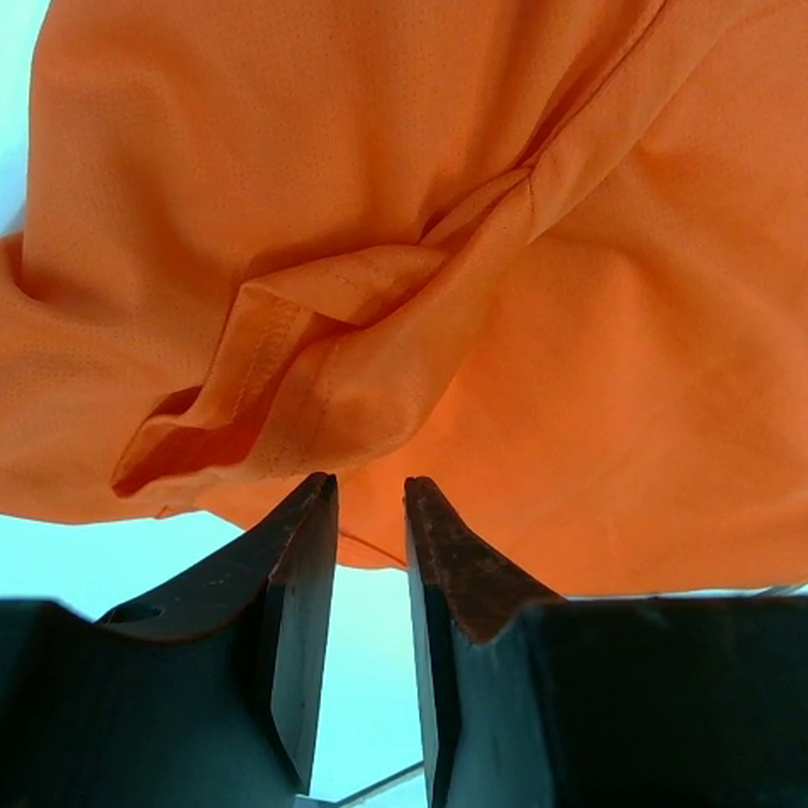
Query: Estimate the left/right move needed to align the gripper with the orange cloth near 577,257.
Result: Right 5.7 cm
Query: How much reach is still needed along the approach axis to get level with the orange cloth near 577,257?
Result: 6.7 cm
